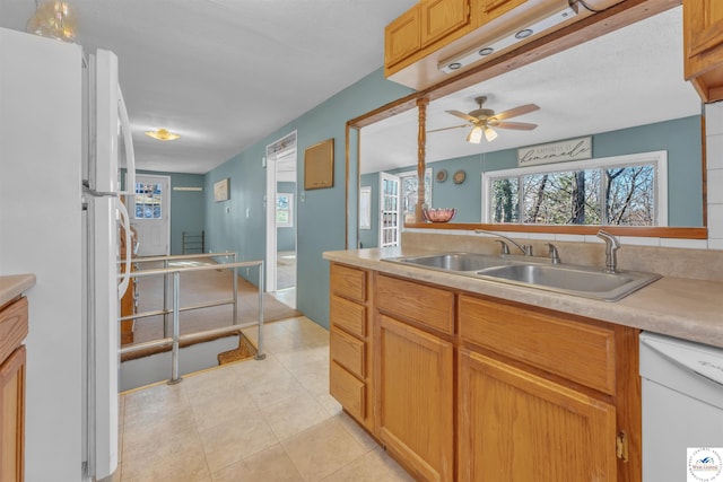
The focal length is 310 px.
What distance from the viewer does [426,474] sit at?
1.14m

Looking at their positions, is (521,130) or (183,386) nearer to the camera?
(521,130)

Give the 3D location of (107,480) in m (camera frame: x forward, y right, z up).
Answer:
(1.25, -1.03, -0.97)

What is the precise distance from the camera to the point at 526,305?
0.84 m

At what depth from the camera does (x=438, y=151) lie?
1.96 meters

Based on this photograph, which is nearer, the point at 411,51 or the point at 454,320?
the point at 454,320

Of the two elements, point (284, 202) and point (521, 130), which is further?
point (284, 202)

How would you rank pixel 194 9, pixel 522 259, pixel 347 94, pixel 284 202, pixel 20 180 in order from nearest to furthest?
pixel 20 180, pixel 522 259, pixel 194 9, pixel 347 94, pixel 284 202

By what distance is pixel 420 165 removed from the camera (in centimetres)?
205

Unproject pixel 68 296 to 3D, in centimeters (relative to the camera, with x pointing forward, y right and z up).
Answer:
(102, -97, -18)

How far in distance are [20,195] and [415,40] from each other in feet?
5.59

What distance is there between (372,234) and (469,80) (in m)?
1.38

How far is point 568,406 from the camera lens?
2.51 ft

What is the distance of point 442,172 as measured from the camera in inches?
76.3

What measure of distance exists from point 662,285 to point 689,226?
0.30 m

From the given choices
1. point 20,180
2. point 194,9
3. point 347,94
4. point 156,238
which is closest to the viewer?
point 20,180

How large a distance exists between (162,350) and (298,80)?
2562mm

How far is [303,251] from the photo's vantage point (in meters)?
3.43

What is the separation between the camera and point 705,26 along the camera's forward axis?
0.79 metres

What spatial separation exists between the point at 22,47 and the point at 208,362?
2.56 meters

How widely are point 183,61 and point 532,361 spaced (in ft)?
9.49

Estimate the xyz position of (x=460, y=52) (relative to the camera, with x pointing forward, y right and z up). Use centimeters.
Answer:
(146, 46, 89)

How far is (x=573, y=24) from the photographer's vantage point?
1264 millimetres
